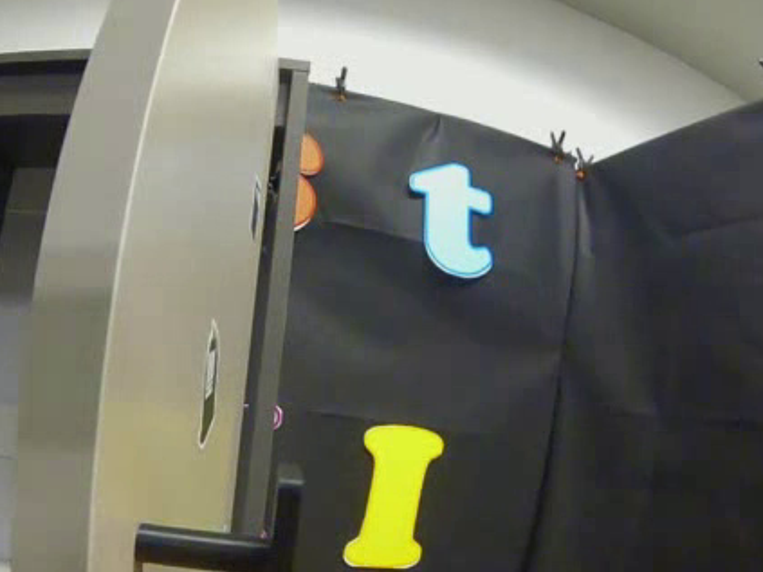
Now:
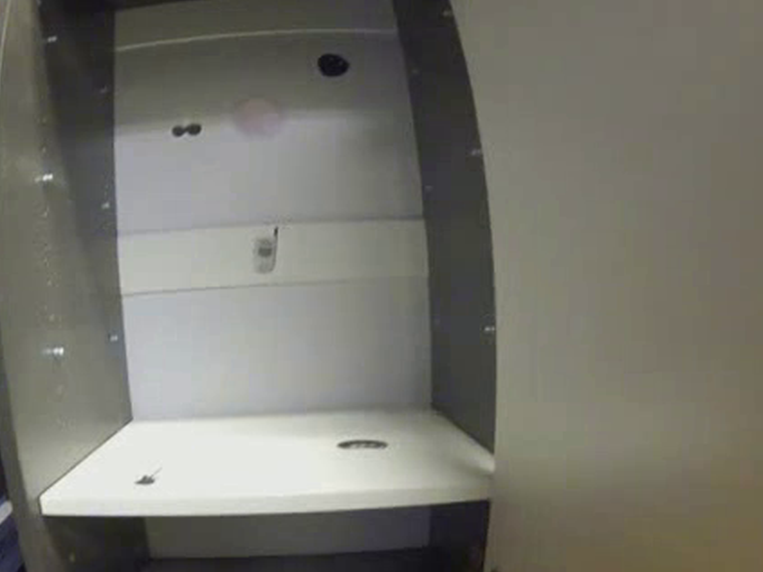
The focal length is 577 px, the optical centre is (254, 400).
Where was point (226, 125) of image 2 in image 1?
hidden
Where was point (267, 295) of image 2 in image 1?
hidden
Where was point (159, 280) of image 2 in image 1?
out of view
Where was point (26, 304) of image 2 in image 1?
out of view
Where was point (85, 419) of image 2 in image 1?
out of view
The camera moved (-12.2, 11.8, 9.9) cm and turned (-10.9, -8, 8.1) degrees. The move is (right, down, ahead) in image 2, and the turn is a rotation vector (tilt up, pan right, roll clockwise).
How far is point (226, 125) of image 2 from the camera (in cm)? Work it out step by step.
In image 1: hidden, so can't triangulate
Depth by eye ≈ 59.4 cm
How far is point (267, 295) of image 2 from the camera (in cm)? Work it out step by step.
In image 1: hidden, so can't triangulate
Depth by eye ≈ 63.1 cm
